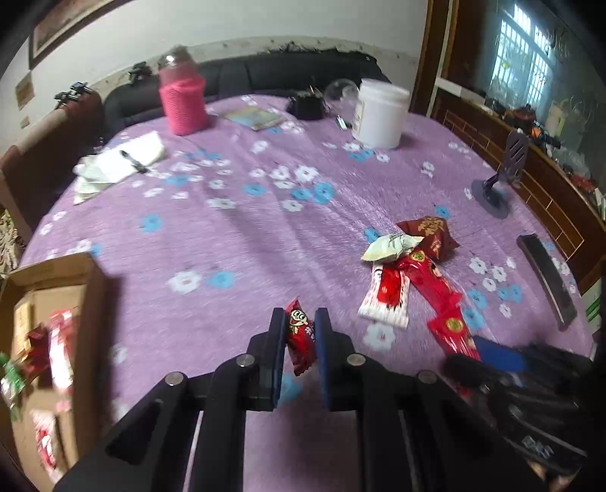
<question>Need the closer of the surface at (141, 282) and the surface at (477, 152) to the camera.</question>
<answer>surface at (141, 282)</answer>
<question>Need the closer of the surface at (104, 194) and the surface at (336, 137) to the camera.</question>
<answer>surface at (104, 194)</answer>
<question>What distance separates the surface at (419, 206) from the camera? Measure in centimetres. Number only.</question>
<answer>24.9</answer>
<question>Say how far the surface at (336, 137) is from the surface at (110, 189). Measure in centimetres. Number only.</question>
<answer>37.5</answer>
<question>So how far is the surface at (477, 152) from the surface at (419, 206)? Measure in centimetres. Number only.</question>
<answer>97.2</answer>
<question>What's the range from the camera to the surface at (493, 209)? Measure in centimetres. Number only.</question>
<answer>26.5</answer>
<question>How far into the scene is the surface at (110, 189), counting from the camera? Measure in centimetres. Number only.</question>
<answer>25.5</answer>
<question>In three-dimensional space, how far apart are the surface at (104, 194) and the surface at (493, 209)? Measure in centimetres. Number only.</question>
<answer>59.3</answer>
